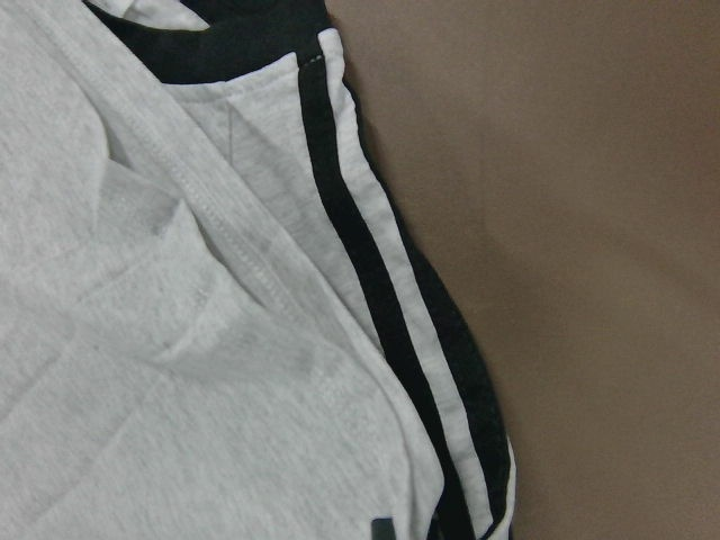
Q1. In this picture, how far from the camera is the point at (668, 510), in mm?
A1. approx. 177 mm

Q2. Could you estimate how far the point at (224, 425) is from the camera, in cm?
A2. approx. 20.3 cm

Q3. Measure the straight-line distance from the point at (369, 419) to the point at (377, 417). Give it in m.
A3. approx. 0.003 m

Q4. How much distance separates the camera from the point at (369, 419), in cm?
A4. approx. 18.9 cm

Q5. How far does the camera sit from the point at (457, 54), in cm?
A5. approx. 18.1 cm

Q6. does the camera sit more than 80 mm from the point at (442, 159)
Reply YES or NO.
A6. YES

